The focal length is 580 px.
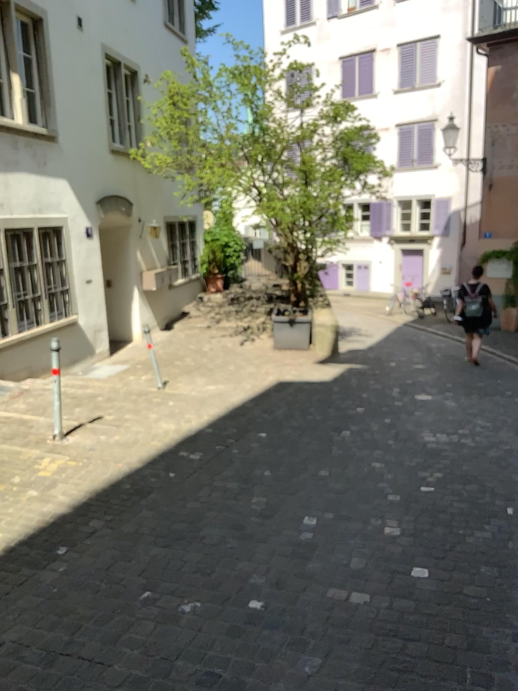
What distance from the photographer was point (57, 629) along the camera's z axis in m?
2.51

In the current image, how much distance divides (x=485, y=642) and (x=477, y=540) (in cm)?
92

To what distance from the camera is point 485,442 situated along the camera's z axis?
4.90 meters

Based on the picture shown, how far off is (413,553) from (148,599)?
1381mm

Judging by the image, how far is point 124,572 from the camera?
2.96 m

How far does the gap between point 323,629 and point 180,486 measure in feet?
5.96

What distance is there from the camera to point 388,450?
4.80 metres

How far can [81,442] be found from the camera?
4910 millimetres

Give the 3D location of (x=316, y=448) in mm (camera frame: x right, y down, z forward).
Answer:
(466, 877, 4895)

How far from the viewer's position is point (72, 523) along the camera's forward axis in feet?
11.4

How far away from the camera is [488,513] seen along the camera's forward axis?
11.7 ft

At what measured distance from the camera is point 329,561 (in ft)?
9.91

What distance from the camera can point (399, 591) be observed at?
8.98 feet

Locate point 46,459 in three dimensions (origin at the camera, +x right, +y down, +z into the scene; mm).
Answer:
(-1649, 888, 4492)

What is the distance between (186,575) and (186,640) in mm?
513

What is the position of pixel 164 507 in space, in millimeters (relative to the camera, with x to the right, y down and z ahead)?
(-609, 1045, 3721)
